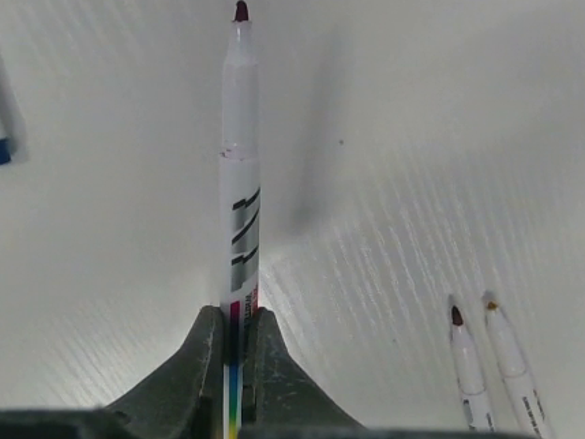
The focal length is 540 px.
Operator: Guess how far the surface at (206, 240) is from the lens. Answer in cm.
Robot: approx. 17.5cm
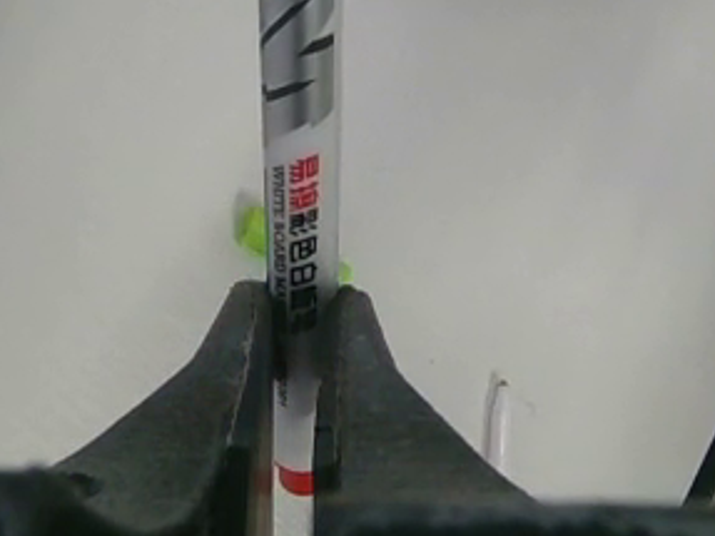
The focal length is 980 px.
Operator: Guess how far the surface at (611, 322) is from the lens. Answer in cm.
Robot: approx. 41.4cm
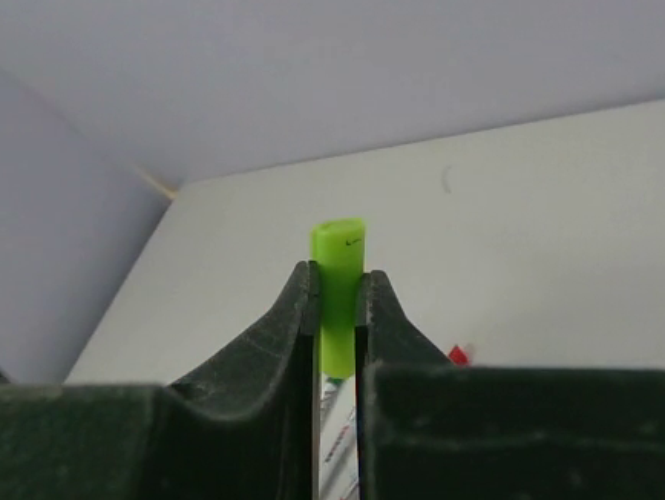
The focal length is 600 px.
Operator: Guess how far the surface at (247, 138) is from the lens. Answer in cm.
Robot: approx. 74.0cm
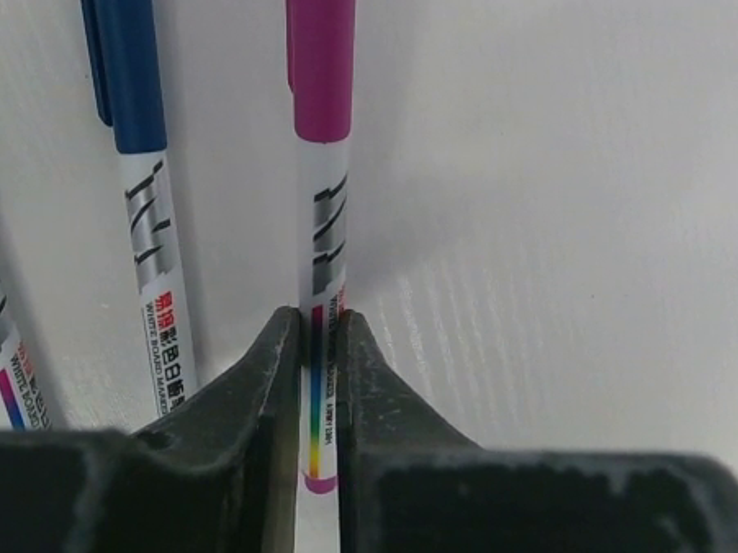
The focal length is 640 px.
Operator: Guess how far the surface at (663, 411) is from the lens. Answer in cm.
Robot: approx. 20.9cm
